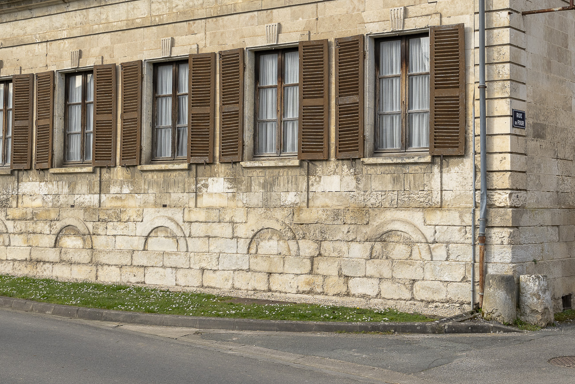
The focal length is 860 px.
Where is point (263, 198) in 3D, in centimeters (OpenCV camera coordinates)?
(-35, 9, 1365)

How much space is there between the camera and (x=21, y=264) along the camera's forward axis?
17.3 m

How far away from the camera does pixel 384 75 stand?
12521 mm

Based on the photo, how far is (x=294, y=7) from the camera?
13344 millimetres

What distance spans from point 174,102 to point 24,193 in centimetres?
400

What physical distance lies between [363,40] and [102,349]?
5644 mm

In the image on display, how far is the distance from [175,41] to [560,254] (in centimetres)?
731

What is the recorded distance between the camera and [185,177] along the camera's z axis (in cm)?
1473

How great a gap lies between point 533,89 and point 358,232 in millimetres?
3216

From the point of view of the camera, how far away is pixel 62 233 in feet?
54.5

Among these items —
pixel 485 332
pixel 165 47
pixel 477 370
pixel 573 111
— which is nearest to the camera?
pixel 477 370

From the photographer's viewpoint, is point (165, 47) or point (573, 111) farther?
point (165, 47)

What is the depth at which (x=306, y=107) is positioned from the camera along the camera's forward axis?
13.0 m

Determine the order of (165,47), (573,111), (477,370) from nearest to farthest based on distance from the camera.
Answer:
(477,370), (573,111), (165,47)

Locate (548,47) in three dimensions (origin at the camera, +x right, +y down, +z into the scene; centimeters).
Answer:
(377, -208, 1201)

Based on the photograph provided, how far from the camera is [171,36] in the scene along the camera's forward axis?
1499 cm

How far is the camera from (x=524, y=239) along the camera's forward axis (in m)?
11.3

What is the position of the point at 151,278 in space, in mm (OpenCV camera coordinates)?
(-2252, 1431, 15194)

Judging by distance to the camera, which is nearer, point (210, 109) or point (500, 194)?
point (500, 194)

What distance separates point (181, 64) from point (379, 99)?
4102 millimetres

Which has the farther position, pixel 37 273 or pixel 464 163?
pixel 37 273

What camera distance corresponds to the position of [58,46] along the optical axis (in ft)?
55.0

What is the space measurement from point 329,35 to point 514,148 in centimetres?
346
